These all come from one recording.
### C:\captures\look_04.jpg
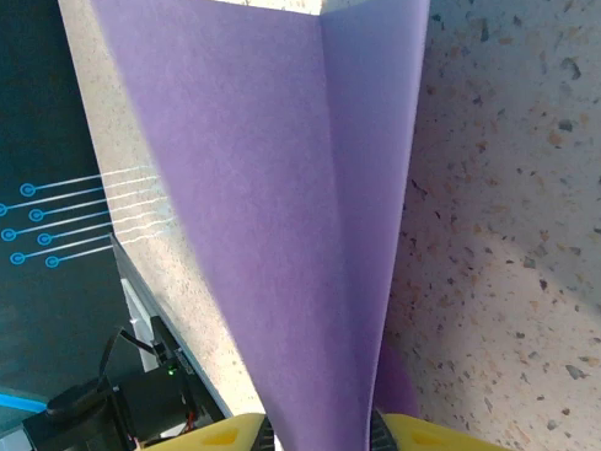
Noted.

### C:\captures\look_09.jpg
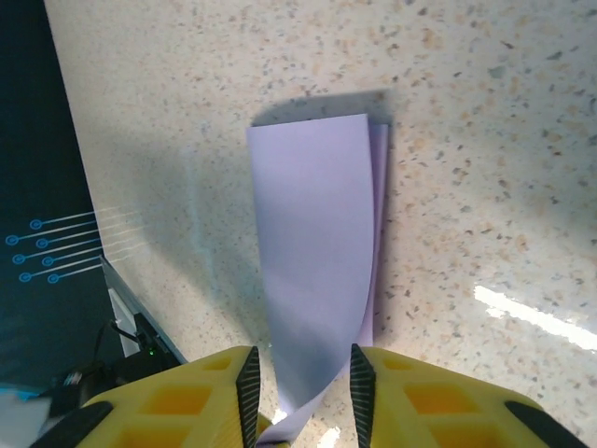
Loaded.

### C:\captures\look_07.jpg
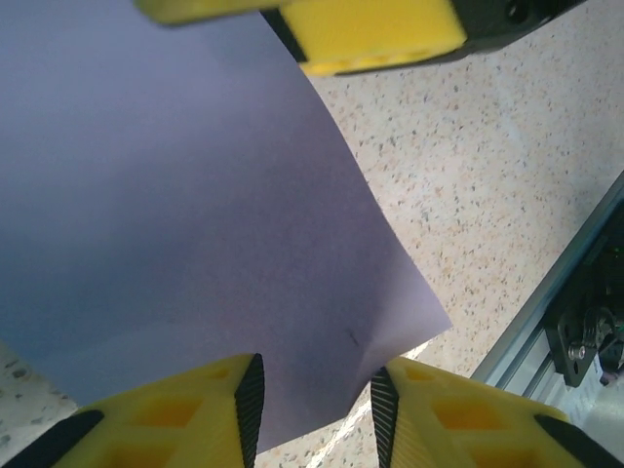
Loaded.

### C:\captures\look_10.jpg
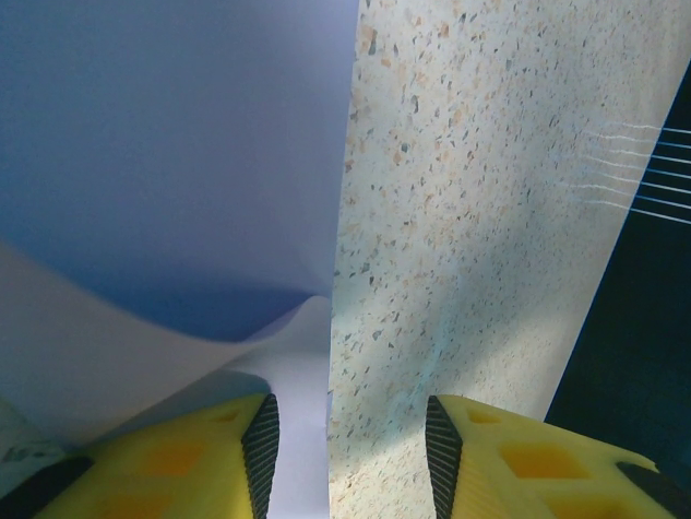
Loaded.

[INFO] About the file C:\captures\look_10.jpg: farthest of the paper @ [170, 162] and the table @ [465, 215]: the table
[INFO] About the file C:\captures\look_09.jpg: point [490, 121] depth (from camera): 11.1 cm
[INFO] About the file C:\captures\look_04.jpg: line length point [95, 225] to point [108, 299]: 12.8 cm
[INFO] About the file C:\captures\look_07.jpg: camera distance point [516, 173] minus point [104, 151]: 14.0 cm
